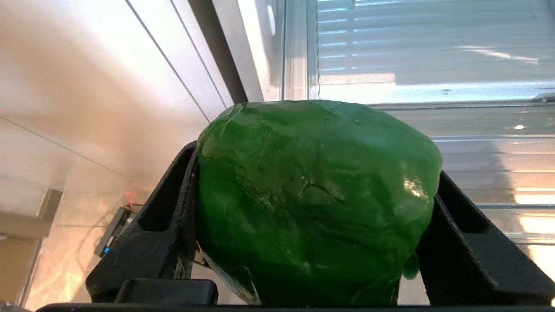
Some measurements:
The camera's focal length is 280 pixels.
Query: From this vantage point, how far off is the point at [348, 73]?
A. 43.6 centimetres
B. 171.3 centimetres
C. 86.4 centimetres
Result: A.
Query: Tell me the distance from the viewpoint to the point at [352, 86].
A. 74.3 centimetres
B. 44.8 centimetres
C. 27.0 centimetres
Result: B.
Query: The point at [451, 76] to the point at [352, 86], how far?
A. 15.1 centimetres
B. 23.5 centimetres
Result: A.
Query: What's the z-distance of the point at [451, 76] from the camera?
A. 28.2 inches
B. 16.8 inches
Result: B.
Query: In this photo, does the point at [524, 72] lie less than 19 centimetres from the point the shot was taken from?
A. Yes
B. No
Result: B.
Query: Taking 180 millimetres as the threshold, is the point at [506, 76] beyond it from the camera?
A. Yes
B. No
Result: A.
